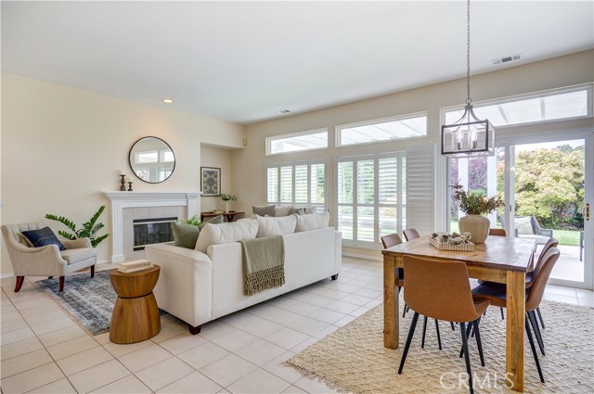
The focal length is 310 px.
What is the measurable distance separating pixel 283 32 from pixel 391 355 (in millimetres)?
3289

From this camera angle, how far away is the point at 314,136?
22.2ft

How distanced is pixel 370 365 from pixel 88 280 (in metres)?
4.09

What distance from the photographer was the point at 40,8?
9.57 ft

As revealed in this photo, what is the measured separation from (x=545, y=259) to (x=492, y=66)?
319cm

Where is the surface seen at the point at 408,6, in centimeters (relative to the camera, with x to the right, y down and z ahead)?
(105, -179, 290)

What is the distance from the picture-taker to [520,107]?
14.2 feet

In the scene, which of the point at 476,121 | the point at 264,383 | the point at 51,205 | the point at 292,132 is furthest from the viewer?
the point at 292,132

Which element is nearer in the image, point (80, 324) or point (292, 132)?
point (80, 324)

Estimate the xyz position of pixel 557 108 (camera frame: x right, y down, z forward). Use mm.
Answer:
(3433, -1175, 4078)

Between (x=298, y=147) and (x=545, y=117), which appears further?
(x=298, y=147)

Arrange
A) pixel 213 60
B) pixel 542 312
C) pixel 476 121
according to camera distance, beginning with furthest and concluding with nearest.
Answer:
pixel 213 60 → pixel 542 312 → pixel 476 121

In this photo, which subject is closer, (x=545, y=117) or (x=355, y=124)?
(x=545, y=117)

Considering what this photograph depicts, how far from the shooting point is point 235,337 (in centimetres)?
273

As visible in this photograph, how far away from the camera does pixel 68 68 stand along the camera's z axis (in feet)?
14.2

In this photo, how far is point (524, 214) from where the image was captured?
430 cm

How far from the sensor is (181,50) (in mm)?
3766

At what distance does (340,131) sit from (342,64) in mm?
2142

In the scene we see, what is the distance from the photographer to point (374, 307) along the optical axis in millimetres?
3412

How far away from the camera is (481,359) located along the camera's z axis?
222cm

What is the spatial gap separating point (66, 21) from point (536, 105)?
573cm

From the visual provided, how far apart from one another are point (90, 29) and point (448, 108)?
4856mm

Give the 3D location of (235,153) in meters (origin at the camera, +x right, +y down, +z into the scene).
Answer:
(-1.65, -1.16, 8.25)
